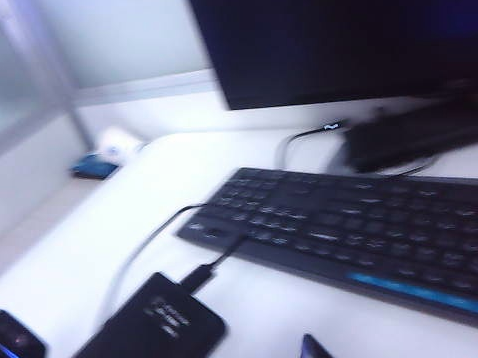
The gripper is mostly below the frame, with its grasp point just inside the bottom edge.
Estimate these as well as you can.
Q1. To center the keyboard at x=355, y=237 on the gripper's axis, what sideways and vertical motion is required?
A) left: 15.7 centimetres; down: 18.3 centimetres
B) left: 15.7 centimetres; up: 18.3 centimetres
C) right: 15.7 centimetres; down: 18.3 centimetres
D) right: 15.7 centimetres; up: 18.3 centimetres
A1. C

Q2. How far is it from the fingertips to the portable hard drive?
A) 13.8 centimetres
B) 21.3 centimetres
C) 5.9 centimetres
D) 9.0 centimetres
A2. B

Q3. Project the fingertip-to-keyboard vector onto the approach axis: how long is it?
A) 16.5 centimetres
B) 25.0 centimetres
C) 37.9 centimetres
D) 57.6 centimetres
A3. B

